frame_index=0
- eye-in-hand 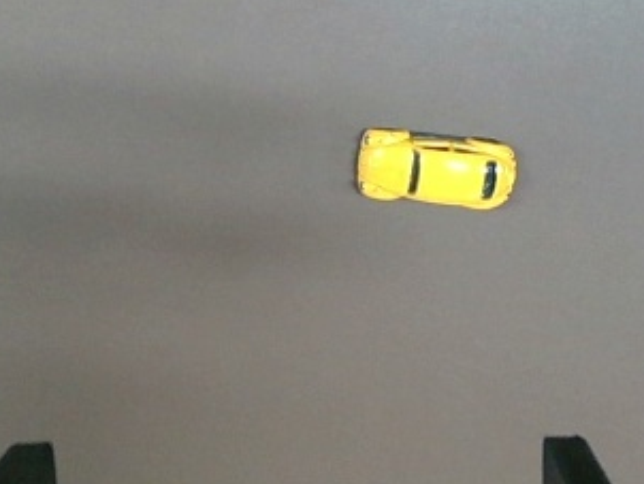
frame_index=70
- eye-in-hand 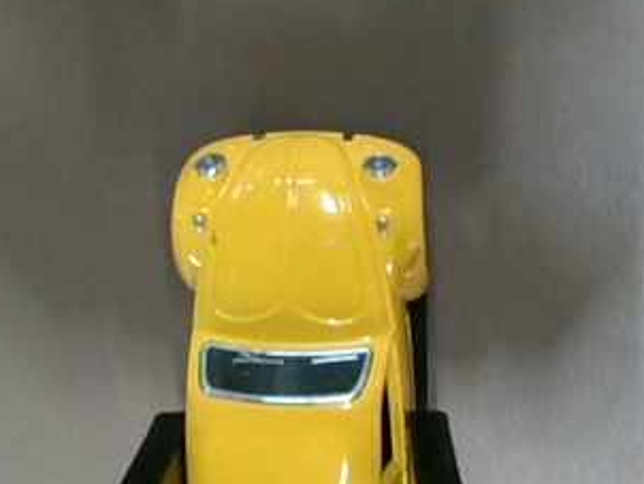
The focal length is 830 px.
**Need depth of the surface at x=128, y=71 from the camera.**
Around 162 millimeters

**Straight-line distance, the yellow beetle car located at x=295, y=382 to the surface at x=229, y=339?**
Around 13 millimeters

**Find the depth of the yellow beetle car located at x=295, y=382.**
Around 129 millimeters

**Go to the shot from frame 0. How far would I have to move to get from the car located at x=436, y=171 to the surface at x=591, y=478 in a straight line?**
Around 395 millimeters

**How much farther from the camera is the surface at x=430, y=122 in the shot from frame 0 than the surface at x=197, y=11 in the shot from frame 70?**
402 millimeters

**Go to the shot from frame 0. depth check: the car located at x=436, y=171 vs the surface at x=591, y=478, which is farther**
The car located at x=436, y=171

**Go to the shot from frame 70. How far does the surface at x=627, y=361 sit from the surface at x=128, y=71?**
Around 113 millimeters

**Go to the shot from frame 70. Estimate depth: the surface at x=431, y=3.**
Around 149 millimeters

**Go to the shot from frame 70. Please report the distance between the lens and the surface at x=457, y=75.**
Around 152 millimeters

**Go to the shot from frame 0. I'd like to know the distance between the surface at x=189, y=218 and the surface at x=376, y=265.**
Around 136 millimeters

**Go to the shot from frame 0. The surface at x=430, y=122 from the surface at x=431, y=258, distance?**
Around 97 millimeters

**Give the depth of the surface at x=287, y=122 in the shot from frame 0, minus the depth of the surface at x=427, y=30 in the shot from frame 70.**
414 millimeters

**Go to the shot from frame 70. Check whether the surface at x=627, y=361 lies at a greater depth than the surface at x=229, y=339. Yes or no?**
Yes

